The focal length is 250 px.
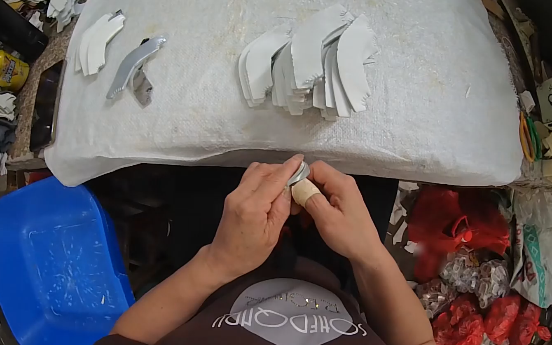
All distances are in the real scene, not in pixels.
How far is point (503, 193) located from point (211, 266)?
107.2cm

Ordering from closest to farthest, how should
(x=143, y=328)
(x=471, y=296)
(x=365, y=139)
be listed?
(x=143, y=328)
(x=365, y=139)
(x=471, y=296)

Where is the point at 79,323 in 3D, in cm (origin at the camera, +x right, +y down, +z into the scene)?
(-60.9, 44.1, 49.5)

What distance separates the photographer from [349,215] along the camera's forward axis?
8.53 inches

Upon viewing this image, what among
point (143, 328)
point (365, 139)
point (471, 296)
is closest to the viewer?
point (143, 328)

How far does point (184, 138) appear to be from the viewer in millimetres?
310

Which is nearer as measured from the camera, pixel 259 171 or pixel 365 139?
pixel 259 171

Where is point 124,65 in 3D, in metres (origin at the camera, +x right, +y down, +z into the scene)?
(-0.221, -0.167, 0.305)

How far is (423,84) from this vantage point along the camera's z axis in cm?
33.7

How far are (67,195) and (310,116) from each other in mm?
650

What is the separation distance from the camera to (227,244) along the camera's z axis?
22.5cm

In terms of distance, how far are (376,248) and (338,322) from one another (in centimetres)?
8.4

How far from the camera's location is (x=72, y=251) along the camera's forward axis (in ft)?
1.688

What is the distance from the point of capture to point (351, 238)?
21.4cm

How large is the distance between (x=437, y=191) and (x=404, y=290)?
2.841ft

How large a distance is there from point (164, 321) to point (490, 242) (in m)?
1.020

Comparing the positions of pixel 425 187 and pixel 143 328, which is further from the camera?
pixel 425 187

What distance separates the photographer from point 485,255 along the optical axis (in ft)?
2.833

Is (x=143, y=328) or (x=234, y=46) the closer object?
(x=143, y=328)

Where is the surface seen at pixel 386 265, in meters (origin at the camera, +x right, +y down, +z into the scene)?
(0.113, 0.090, 0.225)

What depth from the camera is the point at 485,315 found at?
0.680 meters

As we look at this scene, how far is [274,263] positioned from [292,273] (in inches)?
1.25

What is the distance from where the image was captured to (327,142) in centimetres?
31.7
